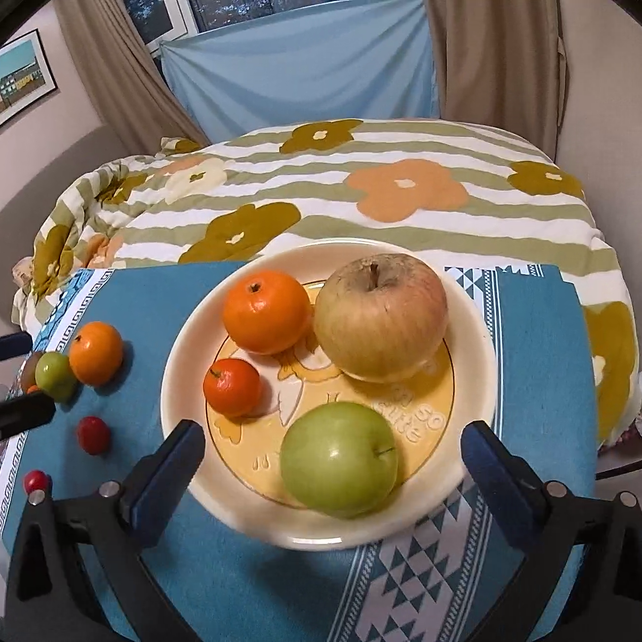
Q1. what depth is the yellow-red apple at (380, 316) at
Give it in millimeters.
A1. Depth: 133 mm.

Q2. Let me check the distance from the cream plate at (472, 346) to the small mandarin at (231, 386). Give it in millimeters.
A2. They're about 137 mm apart.

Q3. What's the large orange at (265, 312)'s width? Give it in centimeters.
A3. I'd estimate 5.5 cm.

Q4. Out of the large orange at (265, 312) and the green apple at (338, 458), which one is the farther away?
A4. The large orange is the more distant one.

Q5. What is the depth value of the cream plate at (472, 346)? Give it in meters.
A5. Roughly 0.157 m from the viewpoint.

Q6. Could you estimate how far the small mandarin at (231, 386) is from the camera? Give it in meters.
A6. The depth is 0.163 m.

